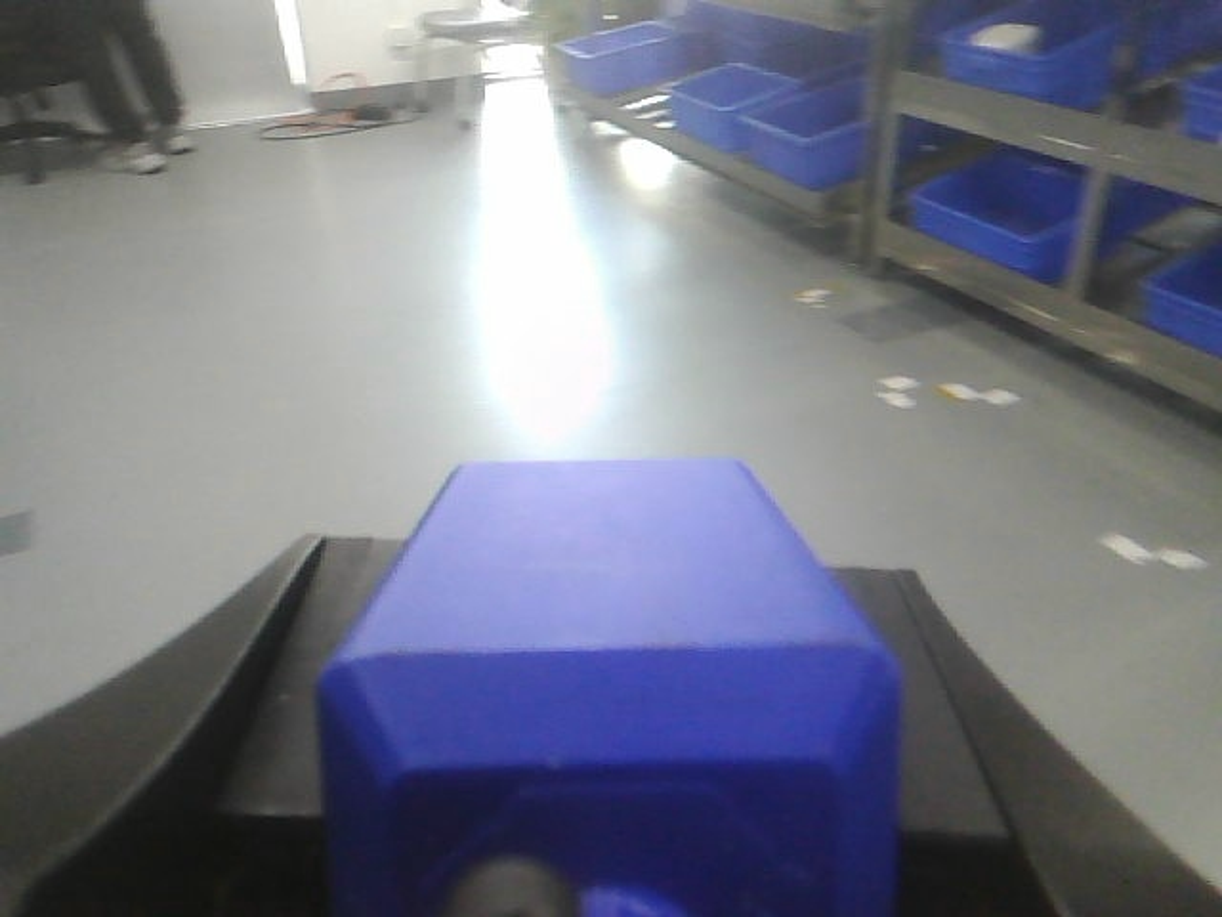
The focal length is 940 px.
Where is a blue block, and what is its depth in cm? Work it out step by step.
Pixel: (604, 673)
Edges: (319, 688), (898, 688)
Span in pixels = 898 - 319 = 579 px
Real span ≈ 4.2 cm
Depth = focal length · real span / span in pixels = 940 · 4.2 / 579 = 6.8 cm
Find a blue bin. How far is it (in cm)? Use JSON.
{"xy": [711, 104], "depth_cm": 313.6}
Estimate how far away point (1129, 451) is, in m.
1.891
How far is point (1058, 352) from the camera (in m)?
2.238
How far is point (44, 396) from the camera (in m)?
2.142
